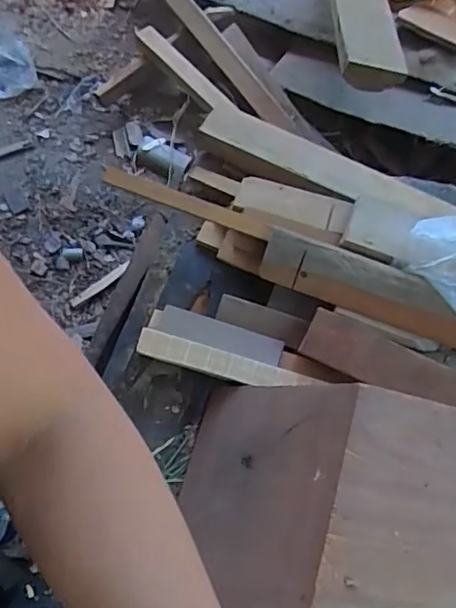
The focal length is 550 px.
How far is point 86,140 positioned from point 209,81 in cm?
35.2

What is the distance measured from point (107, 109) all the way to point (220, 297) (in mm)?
1054

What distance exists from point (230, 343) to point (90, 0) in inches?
53.98

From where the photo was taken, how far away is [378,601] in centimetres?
37.9

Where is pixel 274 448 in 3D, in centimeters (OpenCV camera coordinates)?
(4.3, 13.4, 49.6)

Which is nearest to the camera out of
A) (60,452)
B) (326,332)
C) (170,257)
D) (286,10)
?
(60,452)

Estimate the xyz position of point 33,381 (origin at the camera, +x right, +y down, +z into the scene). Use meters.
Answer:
(-0.082, 0.034, 0.238)

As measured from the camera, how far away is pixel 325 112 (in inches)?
53.60

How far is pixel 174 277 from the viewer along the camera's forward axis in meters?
0.66

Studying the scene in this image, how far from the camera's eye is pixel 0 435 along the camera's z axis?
23.6 centimetres

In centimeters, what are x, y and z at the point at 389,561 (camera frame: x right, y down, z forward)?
(12.0, 19.2, 38.9)

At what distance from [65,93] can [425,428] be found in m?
1.38

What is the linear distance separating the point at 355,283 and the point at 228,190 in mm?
198

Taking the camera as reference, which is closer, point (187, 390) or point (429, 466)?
point (429, 466)

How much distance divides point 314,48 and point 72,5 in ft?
2.24

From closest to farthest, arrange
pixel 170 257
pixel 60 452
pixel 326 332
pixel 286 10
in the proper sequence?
pixel 60 452 → pixel 326 332 → pixel 170 257 → pixel 286 10

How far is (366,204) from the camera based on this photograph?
0.60 metres

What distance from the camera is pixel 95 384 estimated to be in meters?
0.26

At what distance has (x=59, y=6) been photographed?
1.58 metres

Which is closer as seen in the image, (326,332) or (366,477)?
(366,477)

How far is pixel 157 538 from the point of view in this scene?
250mm

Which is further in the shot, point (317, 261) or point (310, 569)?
point (317, 261)

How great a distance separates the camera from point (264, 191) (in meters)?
0.65
